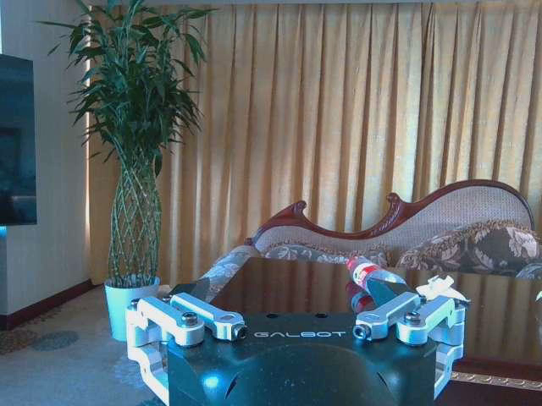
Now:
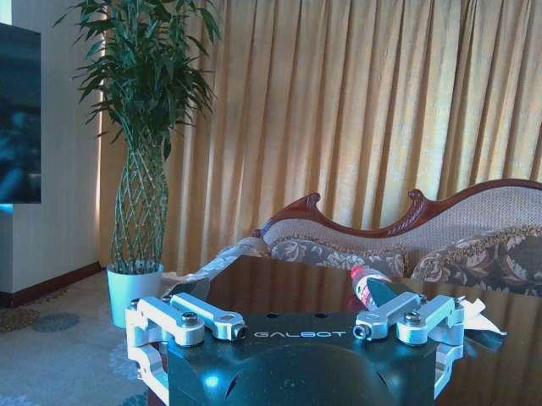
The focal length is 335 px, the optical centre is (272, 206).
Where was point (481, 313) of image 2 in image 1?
[451, 288]
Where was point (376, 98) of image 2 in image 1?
[351, 111]
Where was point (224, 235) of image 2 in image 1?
[215, 246]
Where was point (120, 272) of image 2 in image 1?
[118, 287]
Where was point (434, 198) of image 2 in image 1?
[409, 200]
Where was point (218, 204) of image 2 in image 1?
[207, 216]
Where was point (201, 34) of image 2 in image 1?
[185, 56]
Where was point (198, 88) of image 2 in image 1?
[186, 107]
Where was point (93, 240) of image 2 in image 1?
[84, 258]
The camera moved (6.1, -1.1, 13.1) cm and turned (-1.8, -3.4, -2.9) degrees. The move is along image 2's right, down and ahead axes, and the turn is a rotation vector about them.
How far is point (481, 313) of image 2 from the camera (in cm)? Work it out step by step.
Match in image 1: (451, 288)
Lens distortion: small
Corrected for the turn = (451, 288) rotated by (1.8, 3.4, 2.9) degrees = (472, 289)
Parallax in y = 289 - 313 = -24 px
Pixels from centre = 289 - 206 = 83 px
Depth = (focal length × move down - pixels from centre × move ahead) / parallax = (335 × (-1.1) - 83 × 13.1) / (-24) = (-368.5 - 1087.3) / (-24) = -1455.8 / (-24) = 60.7 cm
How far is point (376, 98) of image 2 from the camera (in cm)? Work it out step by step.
Match in image 1: (351, 111)
Lens distortion: small
Corrected for the turn = (351, 111) rotated by (1.8, 3.4, 2.9) degrees = (378, 103)
Parallax in y = 103 - 98 = 5 px, too small to triangulate
Estimated depth ≈ 234.2 cm
